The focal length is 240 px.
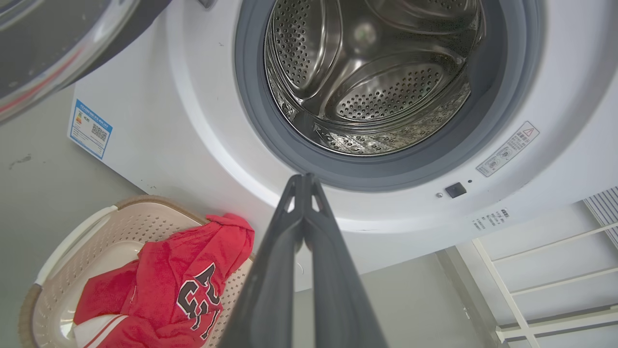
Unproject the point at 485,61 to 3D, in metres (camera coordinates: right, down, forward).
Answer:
(0.219, -0.129, 0.284)

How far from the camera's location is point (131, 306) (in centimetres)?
35.3

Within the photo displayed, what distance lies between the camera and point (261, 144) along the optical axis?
1.239 ft

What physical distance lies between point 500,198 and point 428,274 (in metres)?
1.129

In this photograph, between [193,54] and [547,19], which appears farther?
[193,54]

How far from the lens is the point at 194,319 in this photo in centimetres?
39.3

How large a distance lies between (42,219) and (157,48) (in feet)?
1.152

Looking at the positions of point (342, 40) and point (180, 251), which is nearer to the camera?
point (180, 251)

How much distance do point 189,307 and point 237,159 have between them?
10.28 inches

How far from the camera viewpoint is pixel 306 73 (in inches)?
26.78

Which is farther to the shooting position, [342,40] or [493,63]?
[342,40]

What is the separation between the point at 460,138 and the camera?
0.313 meters

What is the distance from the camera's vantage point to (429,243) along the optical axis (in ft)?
1.321

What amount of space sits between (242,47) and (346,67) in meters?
0.420

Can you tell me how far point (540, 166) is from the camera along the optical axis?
28.8cm

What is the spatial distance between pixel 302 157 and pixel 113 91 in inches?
11.72

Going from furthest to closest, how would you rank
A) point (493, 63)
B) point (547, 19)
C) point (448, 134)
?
point (448, 134) → point (493, 63) → point (547, 19)

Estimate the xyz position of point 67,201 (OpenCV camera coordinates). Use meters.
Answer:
(-0.423, 0.062, 0.409)

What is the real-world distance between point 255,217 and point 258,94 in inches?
9.16

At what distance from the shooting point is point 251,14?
270 millimetres

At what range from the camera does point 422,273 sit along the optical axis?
3.969 ft

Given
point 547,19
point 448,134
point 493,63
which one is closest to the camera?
point 547,19

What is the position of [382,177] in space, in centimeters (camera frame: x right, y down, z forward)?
(11.7, 1.7, 36.8)
